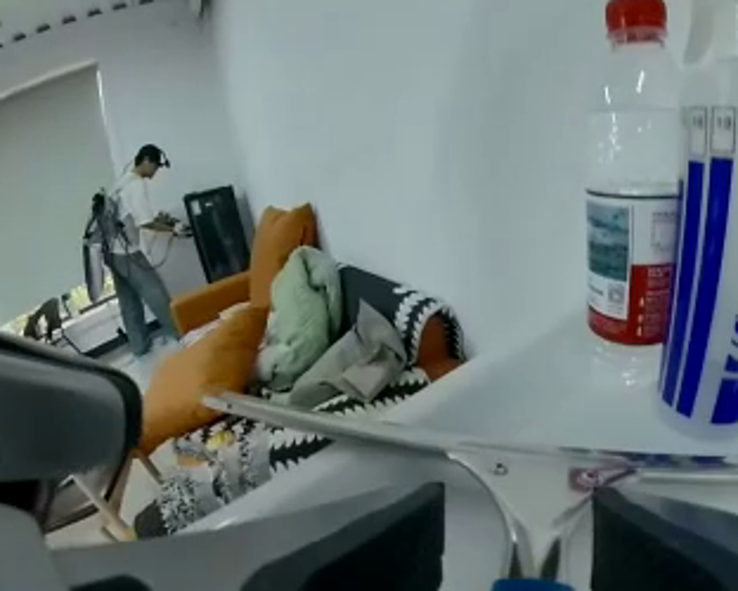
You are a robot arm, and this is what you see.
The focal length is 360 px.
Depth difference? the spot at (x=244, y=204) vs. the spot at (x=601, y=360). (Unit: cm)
The spot at (x=244, y=204) sits 303.9 centimetres further back.
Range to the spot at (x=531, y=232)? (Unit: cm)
Close to 44.1 centimetres.
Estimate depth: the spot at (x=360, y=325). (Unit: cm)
Maybe 85.4 centimetres.
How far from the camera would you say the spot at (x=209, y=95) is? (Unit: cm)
About 321.6 centimetres from the camera.
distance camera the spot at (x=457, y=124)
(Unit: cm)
Approximately 50.8 centimetres.
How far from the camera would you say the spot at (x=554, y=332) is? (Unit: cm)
23.8 centimetres.
